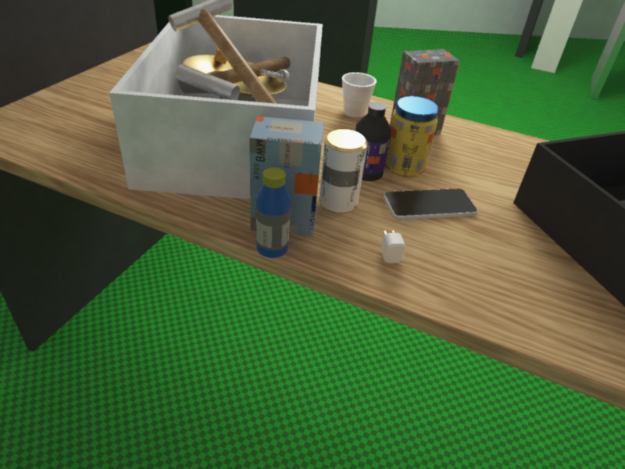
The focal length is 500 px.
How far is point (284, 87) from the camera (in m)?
0.948
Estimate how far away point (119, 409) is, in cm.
121.8
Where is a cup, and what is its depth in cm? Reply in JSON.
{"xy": [356, 94], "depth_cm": 105.6}
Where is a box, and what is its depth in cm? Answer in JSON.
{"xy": [427, 79], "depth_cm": 96.6}
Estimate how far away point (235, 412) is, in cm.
123.3
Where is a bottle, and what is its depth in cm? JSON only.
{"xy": [376, 141], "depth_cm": 85.4}
